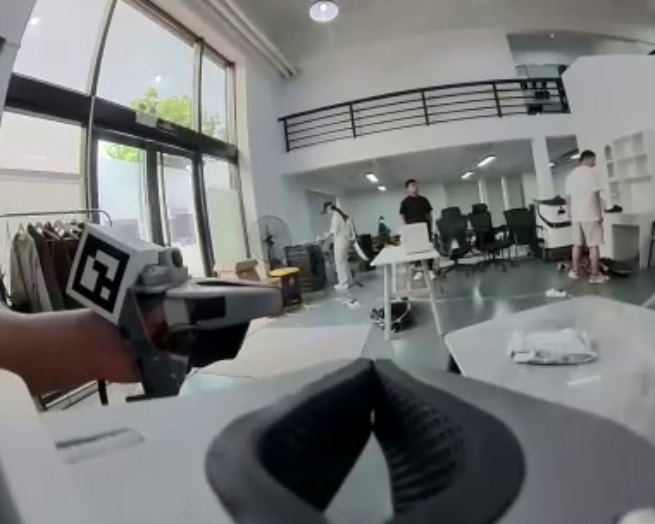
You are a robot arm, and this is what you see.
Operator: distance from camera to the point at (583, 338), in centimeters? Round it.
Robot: 46 centimeters from the camera.
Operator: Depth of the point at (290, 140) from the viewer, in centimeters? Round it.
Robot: Estimated at 544 centimeters.
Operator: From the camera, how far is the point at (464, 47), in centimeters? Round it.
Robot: The depth is 387 centimeters.
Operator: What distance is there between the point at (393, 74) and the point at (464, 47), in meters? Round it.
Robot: Estimated: 1.71 meters.
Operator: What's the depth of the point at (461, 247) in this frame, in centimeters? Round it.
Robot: 387 centimeters or so.
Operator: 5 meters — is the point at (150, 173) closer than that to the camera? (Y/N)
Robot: Y
